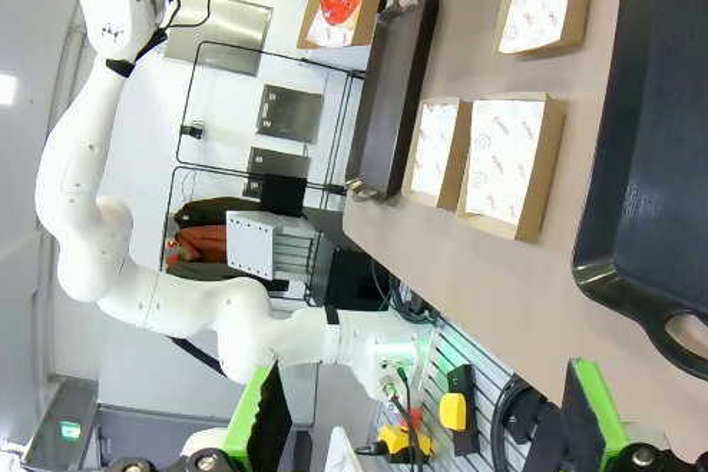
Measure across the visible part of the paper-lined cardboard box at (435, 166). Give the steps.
Actual span ≈ 15.0 cm
Endpoints: (428, 206), (449, 98)
Span in pixels = √((449 - 428)² + (206 - 98)²) = 110 px
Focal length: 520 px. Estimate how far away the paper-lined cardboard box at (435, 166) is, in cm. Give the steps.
Depth = focal length × actual span / span in pixels = 520 × 15.0 / 110 = 70.9 cm
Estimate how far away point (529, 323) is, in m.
0.489
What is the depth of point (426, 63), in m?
0.832
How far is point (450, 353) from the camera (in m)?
0.915
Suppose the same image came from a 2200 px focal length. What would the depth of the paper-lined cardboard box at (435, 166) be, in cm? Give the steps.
Depth = focal length × actual span / span in pixels = 2200 × 15.0 / 110 = 300.0 cm
